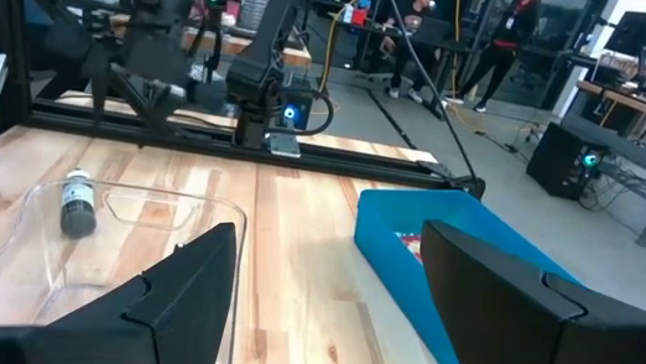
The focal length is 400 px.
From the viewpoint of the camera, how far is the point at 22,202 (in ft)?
1.432

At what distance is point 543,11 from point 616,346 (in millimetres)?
5318

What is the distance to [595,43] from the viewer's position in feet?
12.816

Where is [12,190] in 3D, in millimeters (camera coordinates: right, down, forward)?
(-365, 10, 448)

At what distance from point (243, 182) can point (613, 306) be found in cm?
55.9

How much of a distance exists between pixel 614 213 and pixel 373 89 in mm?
2664

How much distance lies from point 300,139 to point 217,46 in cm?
85.7

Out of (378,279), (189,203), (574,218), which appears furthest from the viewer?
(574,218)

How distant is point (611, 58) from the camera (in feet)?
11.695

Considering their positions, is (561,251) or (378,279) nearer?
(378,279)

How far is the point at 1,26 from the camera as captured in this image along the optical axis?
20.22 inches

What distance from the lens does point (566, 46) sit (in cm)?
456.6

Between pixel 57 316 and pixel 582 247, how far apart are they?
2.883 m

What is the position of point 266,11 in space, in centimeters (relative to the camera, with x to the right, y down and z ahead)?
(-8.5, -25.4, 58.9)

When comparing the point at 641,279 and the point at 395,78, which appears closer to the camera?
the point at 641,279

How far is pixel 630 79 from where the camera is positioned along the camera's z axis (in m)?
3.296

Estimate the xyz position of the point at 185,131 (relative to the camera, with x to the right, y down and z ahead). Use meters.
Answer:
(-0.226, -0.082, 0.643)

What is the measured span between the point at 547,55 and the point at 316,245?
16.621ft

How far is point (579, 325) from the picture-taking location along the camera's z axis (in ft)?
0.192

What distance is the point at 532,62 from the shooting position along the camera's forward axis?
4686mm

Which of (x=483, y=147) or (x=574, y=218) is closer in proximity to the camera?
(x=574, y=218)

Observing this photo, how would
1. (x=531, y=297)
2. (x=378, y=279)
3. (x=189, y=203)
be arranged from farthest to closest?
(x=189, y=203) > (x=378, y=279) > (x=531, y=297)

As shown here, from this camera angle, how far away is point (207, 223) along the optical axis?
488 millimetres
